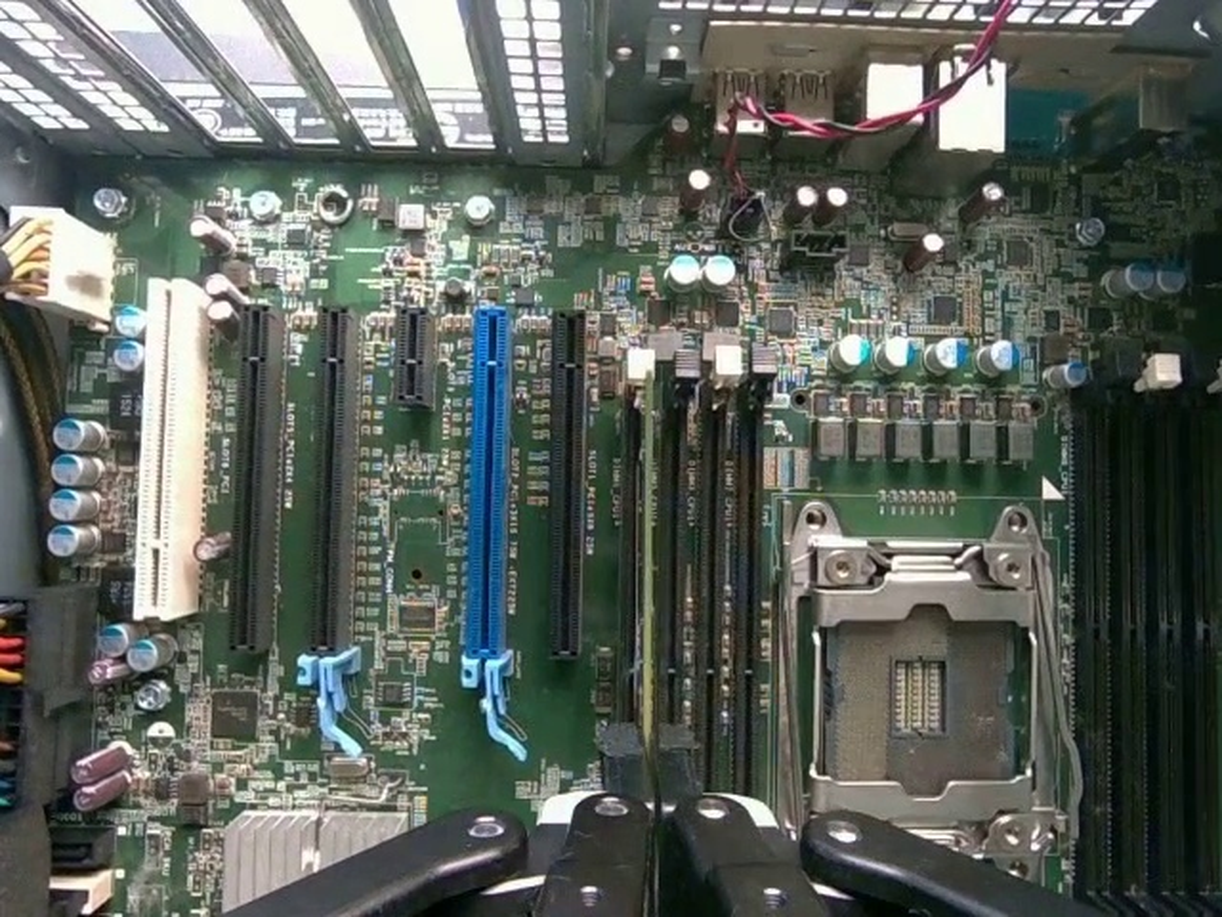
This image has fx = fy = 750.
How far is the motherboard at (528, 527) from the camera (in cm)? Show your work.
Real size ≈ 27.5 cm
Edges: (51, 542), (1074, 510)
Apparent size = √((1074 − 51)² + (542 − 510)²) = 1024 px
Distance = focal length × real size / apparent size = 750 × 27.5 / 1024 = 20.1 cm
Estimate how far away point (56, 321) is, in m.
0.197
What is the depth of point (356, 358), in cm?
20.3
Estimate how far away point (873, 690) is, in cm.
20.2
